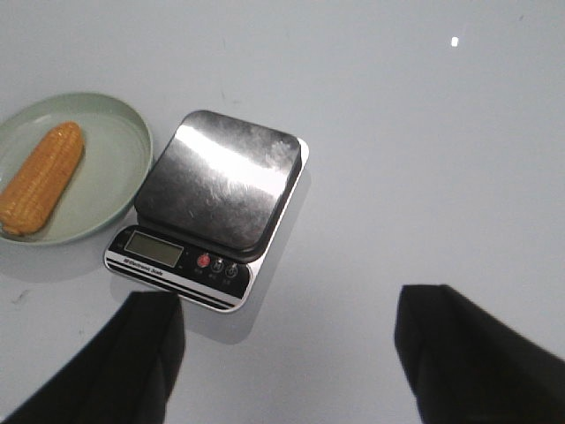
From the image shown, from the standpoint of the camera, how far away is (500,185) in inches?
18.40

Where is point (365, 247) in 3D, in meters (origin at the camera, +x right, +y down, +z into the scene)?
(0.086, 0.046, 0.435)

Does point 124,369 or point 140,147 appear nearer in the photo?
point 124,369

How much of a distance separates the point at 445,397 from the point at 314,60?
0.541 meters

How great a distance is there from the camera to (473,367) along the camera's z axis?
0.273ft

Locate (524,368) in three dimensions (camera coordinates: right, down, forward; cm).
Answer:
(4.3, 2.9, 7.7)

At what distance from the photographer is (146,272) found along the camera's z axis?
40.5 centimetres

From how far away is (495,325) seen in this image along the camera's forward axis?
91 millimetres

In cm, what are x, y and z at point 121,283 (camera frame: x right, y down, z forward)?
(-15.4, 7.9, 42.6)

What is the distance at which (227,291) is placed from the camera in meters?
0.393

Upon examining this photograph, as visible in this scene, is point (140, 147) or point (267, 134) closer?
point (267, 134)

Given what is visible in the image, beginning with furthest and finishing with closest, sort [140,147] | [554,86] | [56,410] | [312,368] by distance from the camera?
1. [554,86]
2. [140,147]
3. [312,368]
4. [56,410]

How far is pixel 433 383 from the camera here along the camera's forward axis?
0.088 m

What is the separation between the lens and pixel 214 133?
46.6cm

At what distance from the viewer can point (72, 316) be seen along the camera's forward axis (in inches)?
16.19

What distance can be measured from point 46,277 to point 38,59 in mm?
324

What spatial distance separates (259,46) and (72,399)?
22.52 inches

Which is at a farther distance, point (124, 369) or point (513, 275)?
point (513, 275)

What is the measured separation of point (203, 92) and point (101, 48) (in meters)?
0.169

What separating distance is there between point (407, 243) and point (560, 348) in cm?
15.5

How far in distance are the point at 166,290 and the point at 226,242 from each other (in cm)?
7.0

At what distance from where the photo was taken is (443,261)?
16.73 inches

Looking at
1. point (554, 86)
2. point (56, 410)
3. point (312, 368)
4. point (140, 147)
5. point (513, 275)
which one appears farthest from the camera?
point (554, 86)
